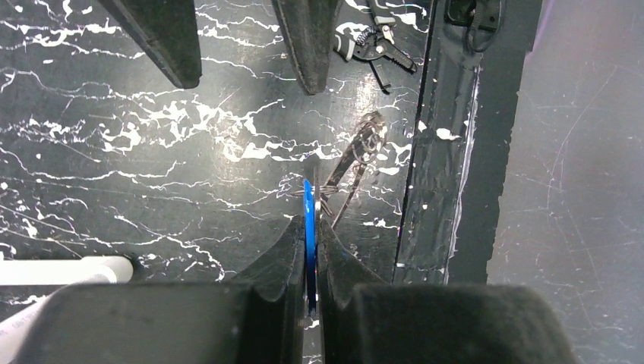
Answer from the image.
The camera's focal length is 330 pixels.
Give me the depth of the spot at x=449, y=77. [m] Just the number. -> 0.390
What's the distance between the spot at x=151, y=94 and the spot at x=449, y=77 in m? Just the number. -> 0.344
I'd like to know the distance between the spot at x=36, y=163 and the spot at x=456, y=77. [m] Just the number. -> 0.487
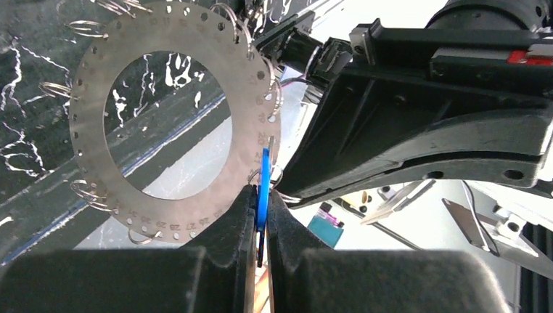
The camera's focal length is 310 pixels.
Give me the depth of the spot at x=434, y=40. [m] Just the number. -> 0.149
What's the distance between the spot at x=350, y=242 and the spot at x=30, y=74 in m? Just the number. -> 3.063
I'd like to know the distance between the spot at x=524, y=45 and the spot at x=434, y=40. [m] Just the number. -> 0.034
